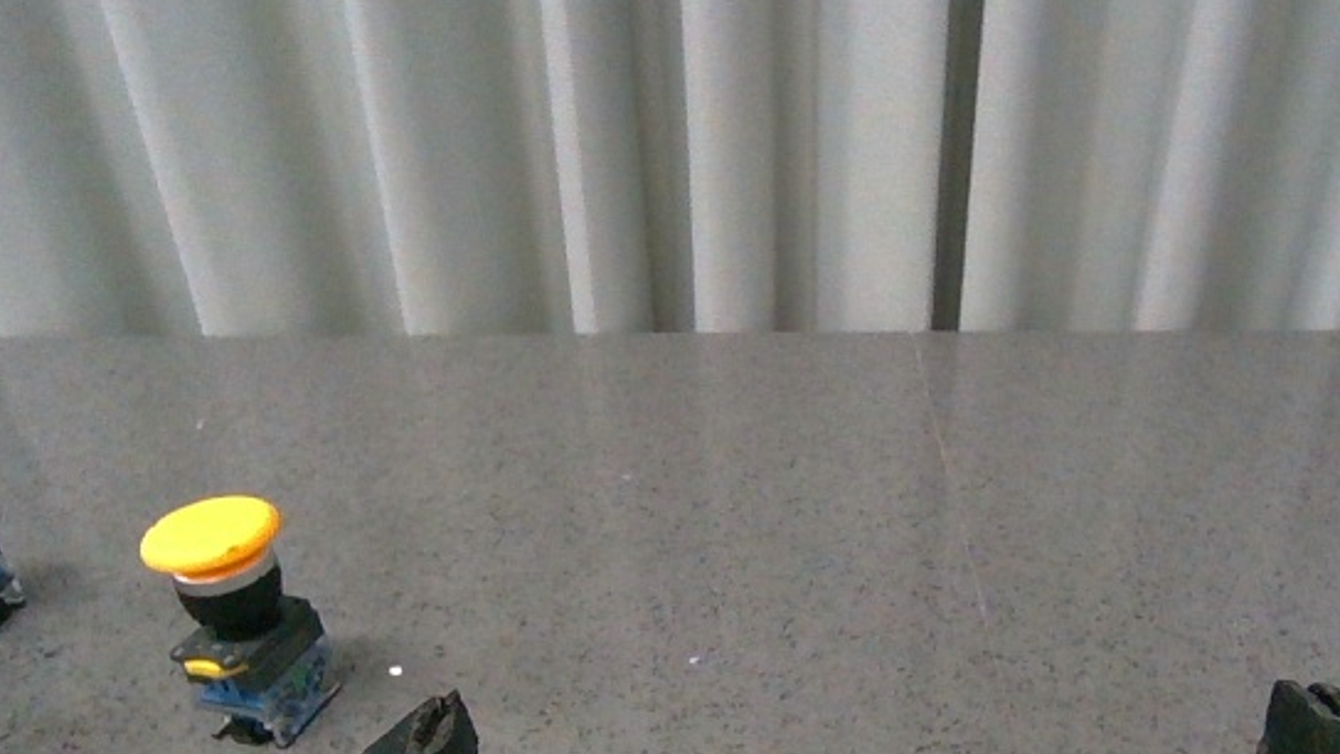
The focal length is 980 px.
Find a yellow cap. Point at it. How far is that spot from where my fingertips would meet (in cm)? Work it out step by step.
Where the fingertips would meet: at (836, 720), depth ≈ 10.0 cm
Yellow cap: at (220, 535), depth ≈ 29.1 cm
Ahead = object depth - fingertip depth = 29.1 - 10.0 = 19.1 cm
Right of the fingertips ≈ -16.9 cm
Down from the fingertips ≈ -1.2 cm
Straight-line distance = sqrt(ahead^2 + right^2 + down^2) = sqrt(19.1^2 + (-16.9)^2 + (-1.2)^2) = 25.5 cm
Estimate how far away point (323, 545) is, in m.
0.428
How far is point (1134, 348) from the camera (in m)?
0.617
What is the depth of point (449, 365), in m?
0.610
